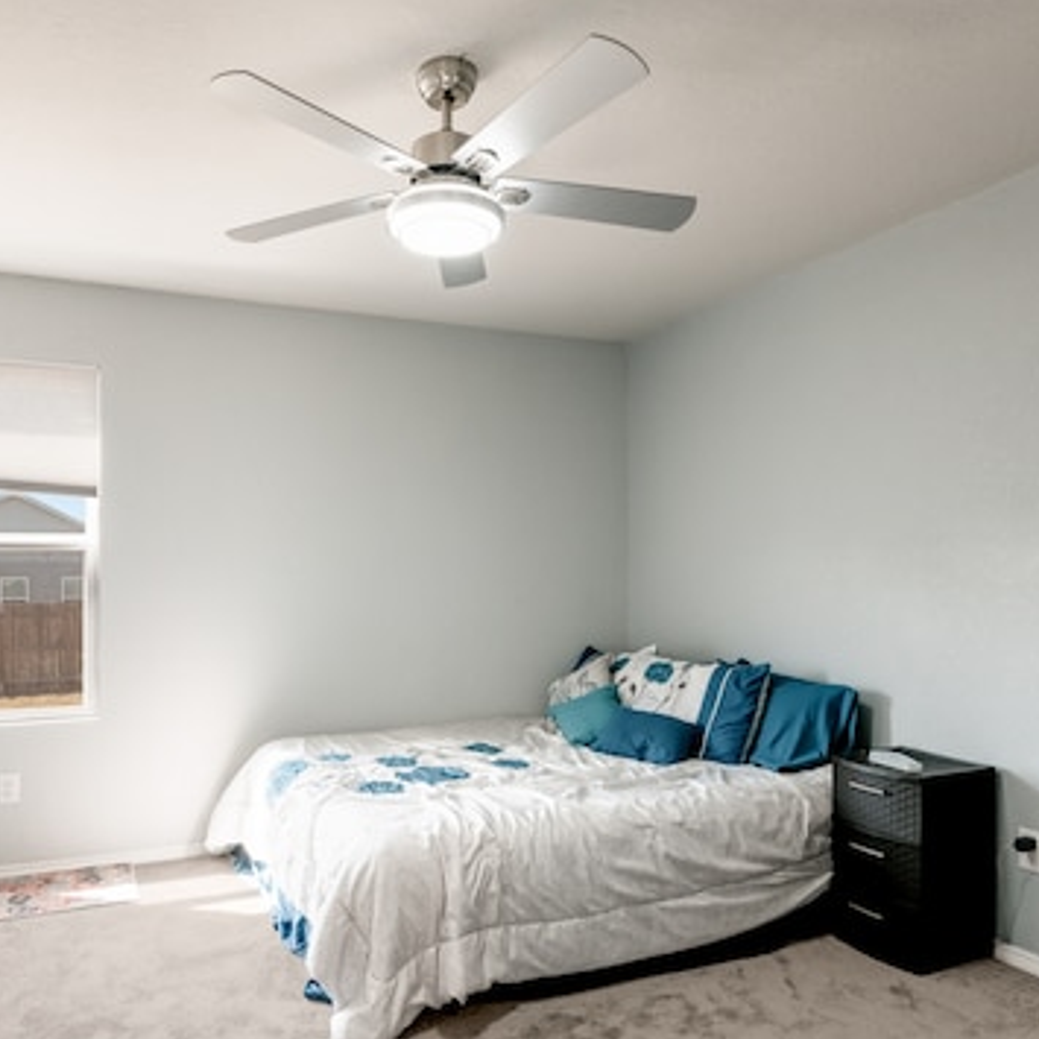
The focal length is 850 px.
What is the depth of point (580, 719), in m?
3.81
